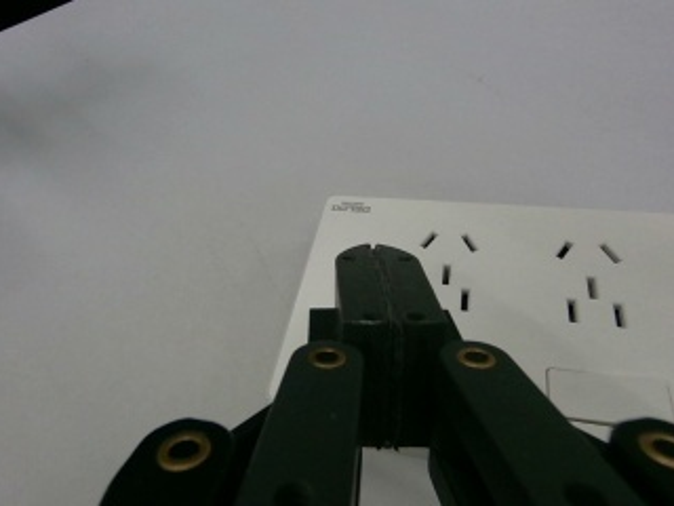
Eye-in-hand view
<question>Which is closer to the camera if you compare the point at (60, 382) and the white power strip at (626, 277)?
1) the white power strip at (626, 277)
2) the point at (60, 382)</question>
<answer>1)</answer>
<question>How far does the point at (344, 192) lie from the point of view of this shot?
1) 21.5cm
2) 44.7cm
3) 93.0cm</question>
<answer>1)</answer>
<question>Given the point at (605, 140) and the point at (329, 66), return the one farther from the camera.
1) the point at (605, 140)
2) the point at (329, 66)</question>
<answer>2)</answer>
